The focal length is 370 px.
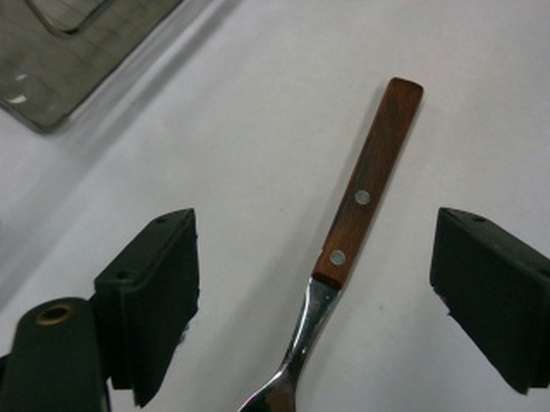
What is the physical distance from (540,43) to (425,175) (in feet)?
0.32

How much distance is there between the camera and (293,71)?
18.0cm

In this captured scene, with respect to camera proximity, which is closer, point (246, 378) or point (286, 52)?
point (246, 378)

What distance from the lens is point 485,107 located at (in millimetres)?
171

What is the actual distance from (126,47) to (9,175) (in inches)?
3.09

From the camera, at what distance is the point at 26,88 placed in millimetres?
148

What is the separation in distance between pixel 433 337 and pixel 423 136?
87mm

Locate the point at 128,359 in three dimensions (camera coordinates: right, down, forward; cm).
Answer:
(-2.6, 2.7, 6.6)

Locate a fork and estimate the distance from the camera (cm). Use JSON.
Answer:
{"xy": [353, 249], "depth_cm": 14.5}

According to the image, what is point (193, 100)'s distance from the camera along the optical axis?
177 mm

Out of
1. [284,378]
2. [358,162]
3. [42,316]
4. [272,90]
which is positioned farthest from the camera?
[272,90]

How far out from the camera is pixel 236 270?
0.501 ft

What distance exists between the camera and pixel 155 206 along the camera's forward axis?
0.531 ft

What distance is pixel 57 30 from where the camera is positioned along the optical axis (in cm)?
14.4

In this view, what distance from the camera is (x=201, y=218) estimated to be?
0.16 meters

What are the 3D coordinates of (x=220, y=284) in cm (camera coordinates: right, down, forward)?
(-2.2, 3.2, 15.1)

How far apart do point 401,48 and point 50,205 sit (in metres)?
0.18

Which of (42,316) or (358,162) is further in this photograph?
(358,162)
